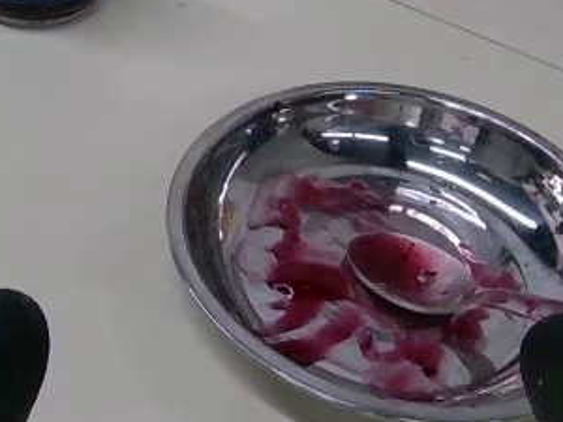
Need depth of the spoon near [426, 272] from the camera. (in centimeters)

24.3 centimeters

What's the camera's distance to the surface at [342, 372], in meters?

0.209 meters

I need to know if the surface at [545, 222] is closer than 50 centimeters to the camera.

yes

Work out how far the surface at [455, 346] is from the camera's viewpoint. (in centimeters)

21.9 centimeters

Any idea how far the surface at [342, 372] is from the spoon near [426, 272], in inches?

2.0 inches

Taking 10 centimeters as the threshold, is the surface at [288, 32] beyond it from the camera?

yes

